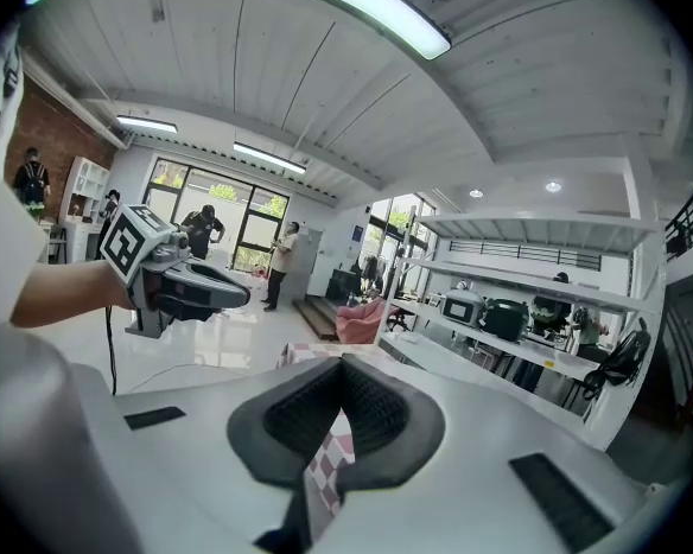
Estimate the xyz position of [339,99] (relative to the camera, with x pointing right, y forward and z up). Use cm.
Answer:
(-6.3, 134.2, 180.2)

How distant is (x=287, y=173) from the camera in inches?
139.69

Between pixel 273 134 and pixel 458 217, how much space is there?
8.108 ft

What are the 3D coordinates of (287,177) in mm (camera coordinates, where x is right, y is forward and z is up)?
(-1385, 3750, 2335)

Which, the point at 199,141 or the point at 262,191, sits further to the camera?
the point at 262,191

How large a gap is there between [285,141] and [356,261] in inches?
145.71

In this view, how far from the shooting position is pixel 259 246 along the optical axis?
4.164 meters

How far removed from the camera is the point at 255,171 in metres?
3.333

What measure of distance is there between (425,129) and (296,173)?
2863 mm

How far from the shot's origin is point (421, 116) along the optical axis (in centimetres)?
134.9

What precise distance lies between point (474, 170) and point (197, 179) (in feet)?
17.082

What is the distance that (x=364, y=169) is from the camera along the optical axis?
8.987 ft

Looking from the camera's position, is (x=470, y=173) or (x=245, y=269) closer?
(x=470, y=173)

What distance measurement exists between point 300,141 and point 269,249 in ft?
9.274

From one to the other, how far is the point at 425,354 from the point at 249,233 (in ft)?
14.196

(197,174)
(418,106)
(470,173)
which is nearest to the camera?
(418,106)

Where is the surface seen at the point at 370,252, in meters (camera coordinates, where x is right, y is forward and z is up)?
(0.767, 5.580, 0.783)

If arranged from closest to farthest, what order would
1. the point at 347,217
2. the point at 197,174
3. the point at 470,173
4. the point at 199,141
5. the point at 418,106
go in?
1. the point at 418,106
2. the point at 470,173
3. the point at 199,141
4. the point at 197,174
5. the point at 347,217

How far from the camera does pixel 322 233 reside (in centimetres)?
422.6

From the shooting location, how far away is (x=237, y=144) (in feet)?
6.167

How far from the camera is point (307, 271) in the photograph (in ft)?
13.908

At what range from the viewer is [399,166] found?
2.402 m

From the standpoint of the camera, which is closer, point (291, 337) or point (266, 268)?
point (291, 337)
